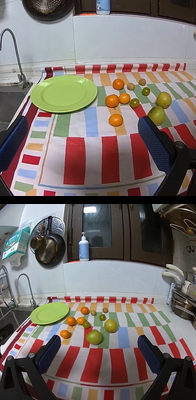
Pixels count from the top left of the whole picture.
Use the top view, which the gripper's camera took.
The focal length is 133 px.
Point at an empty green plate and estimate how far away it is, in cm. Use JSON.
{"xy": [63, 93], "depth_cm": 44.1}
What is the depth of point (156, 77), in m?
0.520
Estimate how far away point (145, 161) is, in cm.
21.1
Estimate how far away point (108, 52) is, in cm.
56.0
